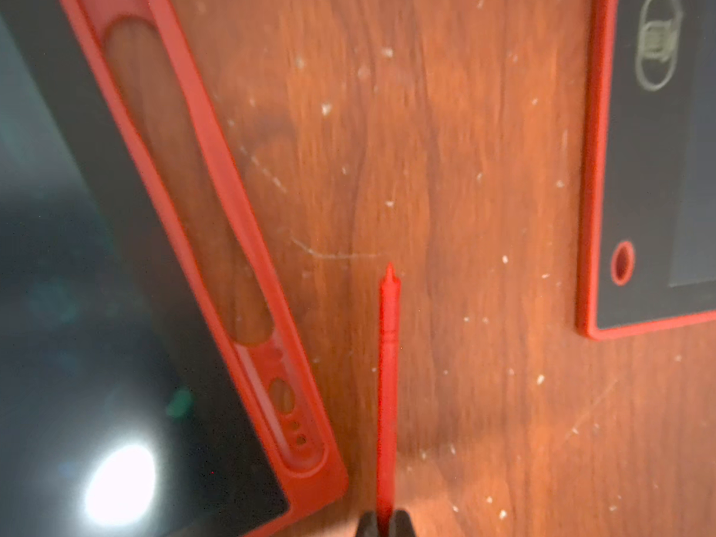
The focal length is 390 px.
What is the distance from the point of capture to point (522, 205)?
100mm

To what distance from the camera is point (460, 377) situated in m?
0.103

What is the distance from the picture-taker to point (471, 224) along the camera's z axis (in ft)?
0.320

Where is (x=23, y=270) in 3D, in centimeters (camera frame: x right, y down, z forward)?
(-6.1, 0.1, 7.8)

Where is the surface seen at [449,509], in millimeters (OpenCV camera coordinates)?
(27, 66, 109)

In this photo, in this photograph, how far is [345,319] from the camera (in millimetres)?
94

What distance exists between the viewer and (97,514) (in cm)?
8.6

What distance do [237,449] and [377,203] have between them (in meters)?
0.062

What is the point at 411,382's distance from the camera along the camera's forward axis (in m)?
0.100

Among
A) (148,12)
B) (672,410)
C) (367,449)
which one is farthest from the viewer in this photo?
(672,410)

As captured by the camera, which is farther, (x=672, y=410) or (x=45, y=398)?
(x=672, y=410)

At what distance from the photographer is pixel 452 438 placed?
0.105 meters

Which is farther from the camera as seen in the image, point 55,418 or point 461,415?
point 461,415

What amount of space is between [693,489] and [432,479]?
0.355 ft

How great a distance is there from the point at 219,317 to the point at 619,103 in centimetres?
10.9

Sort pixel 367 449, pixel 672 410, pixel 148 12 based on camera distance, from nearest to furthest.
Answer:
pixel 148 12
pixel 367 449
pixel 672 410

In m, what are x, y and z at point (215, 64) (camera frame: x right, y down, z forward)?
(-0.027, -0.036, 0.081)

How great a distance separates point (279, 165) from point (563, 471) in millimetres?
118

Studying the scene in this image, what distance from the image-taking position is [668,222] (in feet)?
0.356

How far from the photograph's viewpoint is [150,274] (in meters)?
0.083

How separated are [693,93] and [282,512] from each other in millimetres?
149

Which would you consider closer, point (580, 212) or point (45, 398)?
point (45, 398)

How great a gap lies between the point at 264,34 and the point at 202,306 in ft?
0.172
